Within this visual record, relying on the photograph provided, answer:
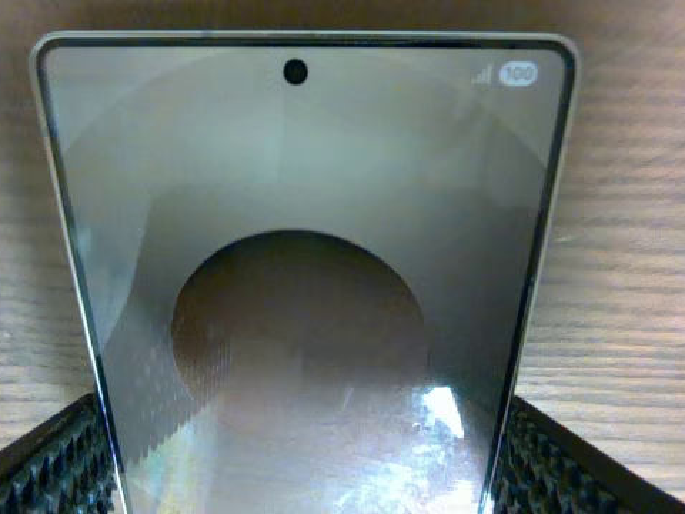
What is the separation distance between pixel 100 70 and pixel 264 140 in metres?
0.026

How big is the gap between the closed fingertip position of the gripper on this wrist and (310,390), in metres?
0.009

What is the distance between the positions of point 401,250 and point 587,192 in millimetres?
40

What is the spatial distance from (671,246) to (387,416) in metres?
0.068

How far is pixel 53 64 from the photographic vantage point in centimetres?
6.5

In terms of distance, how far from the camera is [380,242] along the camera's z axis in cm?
8.0

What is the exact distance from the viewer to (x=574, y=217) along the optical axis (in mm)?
93

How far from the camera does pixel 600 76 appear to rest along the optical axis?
0.083m

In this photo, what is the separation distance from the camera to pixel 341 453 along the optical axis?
3.83 inches

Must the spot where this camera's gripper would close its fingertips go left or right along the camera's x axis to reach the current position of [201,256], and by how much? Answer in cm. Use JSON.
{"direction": "left", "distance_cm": 1.7}

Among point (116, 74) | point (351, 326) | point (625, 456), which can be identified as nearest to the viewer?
point (116, 74)

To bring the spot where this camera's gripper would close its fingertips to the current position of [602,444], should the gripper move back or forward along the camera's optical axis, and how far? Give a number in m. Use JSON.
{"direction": "forward", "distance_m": 0.023}

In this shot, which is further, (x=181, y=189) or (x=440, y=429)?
(x=440, y=429)

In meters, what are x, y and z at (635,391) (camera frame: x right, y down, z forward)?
(0.069, 0.032, 0.112)

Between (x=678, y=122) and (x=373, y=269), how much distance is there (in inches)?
2.47

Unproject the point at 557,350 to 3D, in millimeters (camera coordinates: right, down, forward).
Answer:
(47, 21, 105)

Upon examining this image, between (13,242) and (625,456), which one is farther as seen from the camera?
(625,456)

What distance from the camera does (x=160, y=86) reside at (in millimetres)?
67

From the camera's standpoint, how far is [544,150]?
0.081 metres

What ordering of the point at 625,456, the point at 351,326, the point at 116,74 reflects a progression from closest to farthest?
1. the point at 116,74
2. the point at 351,326
3. the point at 625,456

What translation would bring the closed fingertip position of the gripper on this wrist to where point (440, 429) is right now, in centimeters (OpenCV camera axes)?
(2.7, 0.2, 0.3)

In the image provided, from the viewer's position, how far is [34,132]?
7.4 centimetres

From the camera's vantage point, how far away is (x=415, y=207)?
7.8 centimetres

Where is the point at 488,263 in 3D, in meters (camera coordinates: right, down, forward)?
(0.026, 0.001, 0.086)

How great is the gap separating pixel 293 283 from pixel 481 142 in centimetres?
3.9

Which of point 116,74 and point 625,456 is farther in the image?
point 625,456

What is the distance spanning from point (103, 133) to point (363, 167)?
4.1 cm
